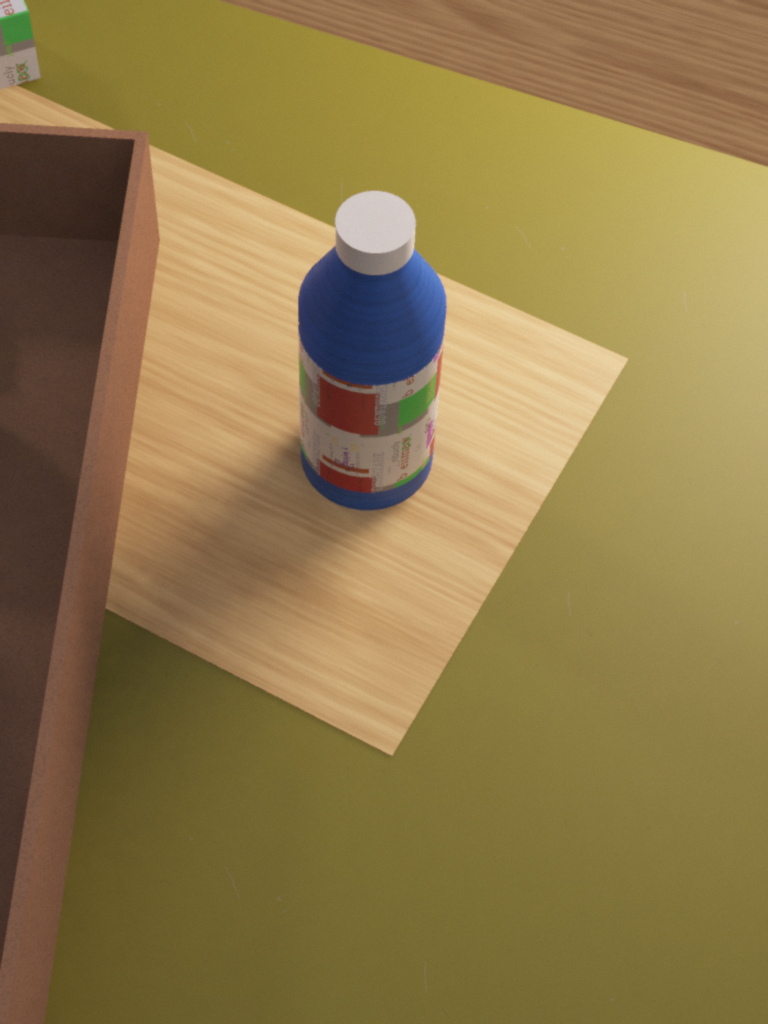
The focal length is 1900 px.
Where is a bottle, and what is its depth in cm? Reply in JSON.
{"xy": [370, 358], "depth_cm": 73.8}
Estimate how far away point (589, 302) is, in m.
0.898
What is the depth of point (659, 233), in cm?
92.1
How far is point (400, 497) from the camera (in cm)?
83.2
